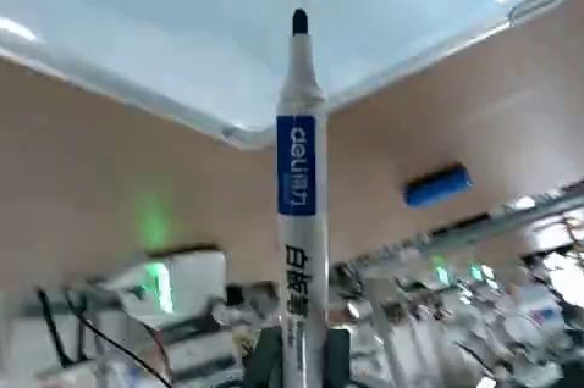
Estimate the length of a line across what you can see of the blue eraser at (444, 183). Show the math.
True span ≈ 11.2 cm
Opposite edges: (404, 199), (468, 175)
Span in pixels = √((468 − 404)² + (199 − 175)²) = 68 px
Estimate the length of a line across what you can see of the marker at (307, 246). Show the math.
True span ≈ 1.3 cm
Opposite edges: (281, 247), (326, 246)
Span in pixels = √((326 − 281)² + (247 − 246)²) = 45 px
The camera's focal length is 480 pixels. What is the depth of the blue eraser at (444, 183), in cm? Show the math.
Distance = focal length × true span ÷ span in pixels = 480 × 11.2 ÷ 68 = 79.1 cm
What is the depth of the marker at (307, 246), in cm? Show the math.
Distance = focal length × true span ÷ span in pixels = 480 × 1.3 ÷ 45 = 13.9 cm
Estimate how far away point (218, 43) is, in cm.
30.1
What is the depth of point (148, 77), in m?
0.313
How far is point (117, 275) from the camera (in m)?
0.790
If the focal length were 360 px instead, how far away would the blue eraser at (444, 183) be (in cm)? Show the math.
Distance = focal length × true span ÷ span in pixels = 360 × 11.2 ÷ 68 = 59.3 cm
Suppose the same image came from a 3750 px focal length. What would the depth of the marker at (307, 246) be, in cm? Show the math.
Distance = focal length × true span ÷ span in pixels = 3750 × 1.3 ÷ 45 = 108.3 cm
